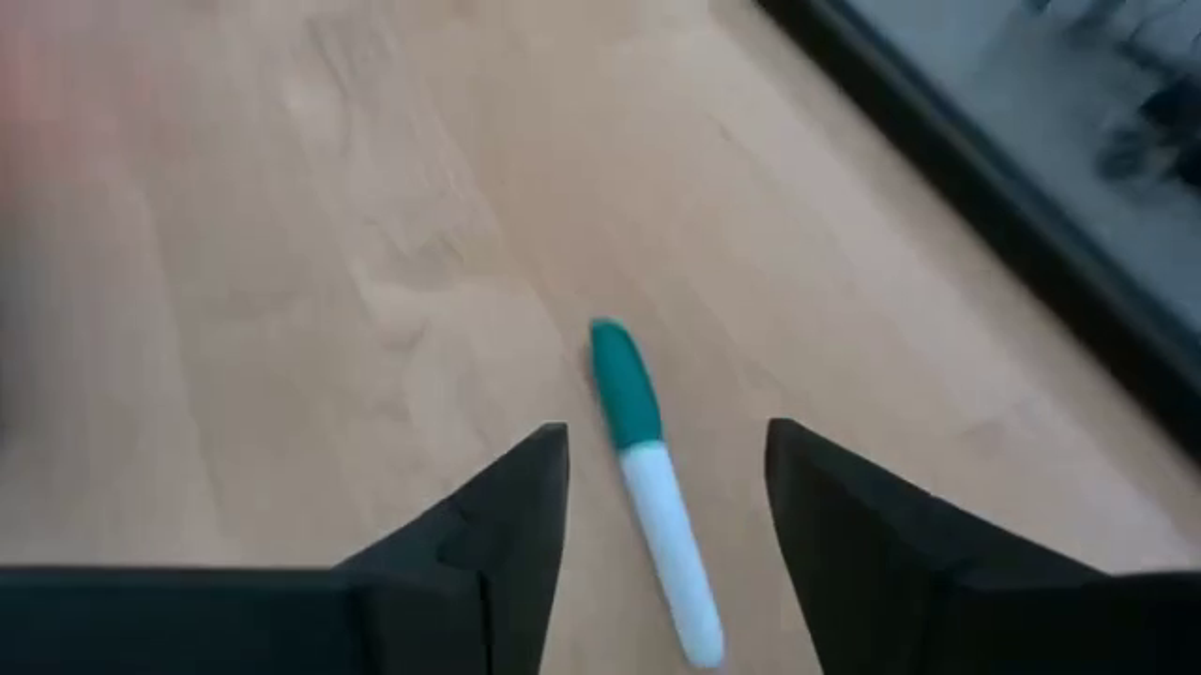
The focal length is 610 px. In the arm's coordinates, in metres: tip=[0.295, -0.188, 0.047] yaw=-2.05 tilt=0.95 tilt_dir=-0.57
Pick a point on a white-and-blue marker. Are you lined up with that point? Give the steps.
White-and-blue marker: at (620, 372)
Where the gripper would land if it went straight down: (618, 532)
Offset right in the image ≈ -0.001 m
Offset up in the image ≈ 0.040 m
Image right, in the arm's axes = (cos(yaw), sin(yaw)) = (cos(-2.05), sin(-2.05)) = (-0.461, -0.887)
Image up, in the arm's axes = (-sin(yaw), cos(yaw)) = (0.887, -0.461)
Move = offset right * image right + offset up * image up = -0.001 * (-0.461, -0.887) + 0.040 * (0.887, -0.461) = (0.036, -0.018) m
Goal = tip + move = (0.295, -0.188) + (0.036, -0.018) = (0.331, -0.206) m
Distance to move = sqrt(0.036^2 + (-0.018)^2) = 0.040 m
Lined up (within 0.02 m)? 0.040 >= 0.02, so no
